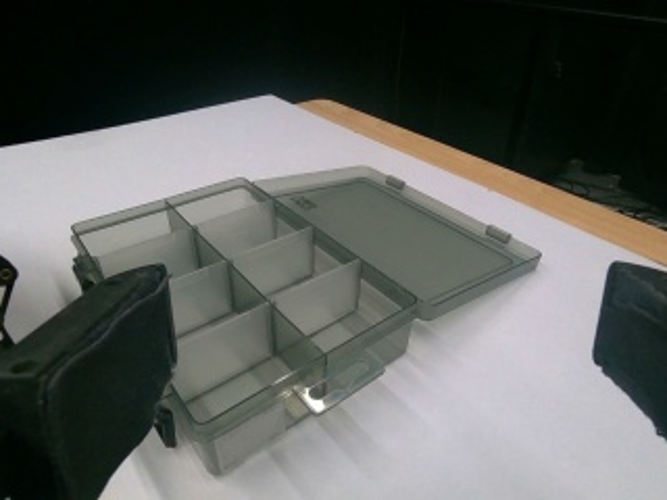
Which one's nearer, the surface at (215, 453) or the surface at (511, 430)? Use a full sentence.

Depth-wise, of the surface at (215, 453) and the surface at (511, 430), the nearer is the surface at (215, 453).

Estimate the true distance between the surface at (251, 140) and the surface at (374, 455). Use a full sentence.

A string stretched from the surface at (251, 140) to the surface at (374, 455) would measure 16.5 inches.

How much distance separates the camera from the surface at (265, 263)? Use a full sentence.

The surface at (265, 263) is at a depth of 11.5 inches.

